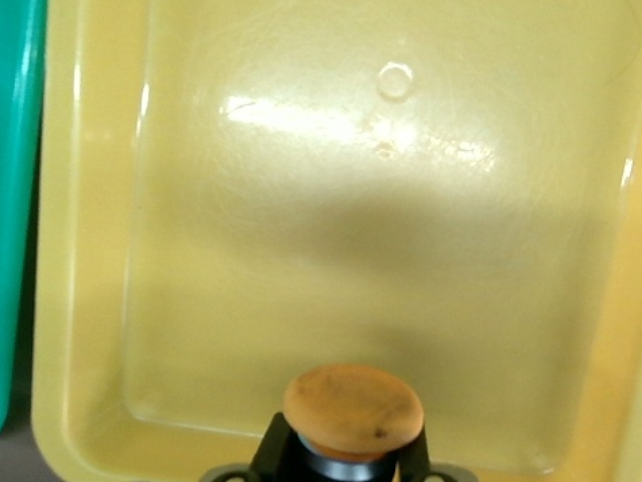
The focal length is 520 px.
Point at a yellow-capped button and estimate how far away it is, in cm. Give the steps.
Pixel: (352, 413)
Edges: (284, 403), (424, 421)
Size in the image = sqrt((424 - 284)^2 + (421 - 403)^2) = 141 px
True size: about 3.8 cm
Depth = focal length * true size / size in the image = 520 * 3.8 / 141 = 14.0 cm
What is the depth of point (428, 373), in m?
0.245
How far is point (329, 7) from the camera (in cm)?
21.9
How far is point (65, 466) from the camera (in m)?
0.223
